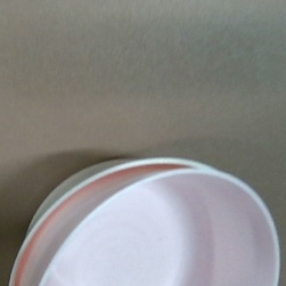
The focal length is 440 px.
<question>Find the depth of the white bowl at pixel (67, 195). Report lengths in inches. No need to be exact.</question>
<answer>Roughly 6 in.</answer>
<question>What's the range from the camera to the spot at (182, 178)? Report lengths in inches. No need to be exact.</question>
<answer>Roughly 8 in.</answer>
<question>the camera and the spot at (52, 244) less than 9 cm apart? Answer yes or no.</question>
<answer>No.</answer>
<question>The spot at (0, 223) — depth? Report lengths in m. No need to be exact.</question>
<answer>Roughly 0.20 m.</answer>
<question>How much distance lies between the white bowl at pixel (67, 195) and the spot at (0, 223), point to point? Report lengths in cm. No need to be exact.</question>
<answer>Roughly 5 cm.</answer>
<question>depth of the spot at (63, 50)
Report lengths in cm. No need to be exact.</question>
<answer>Roughly 19 cm.</answer>
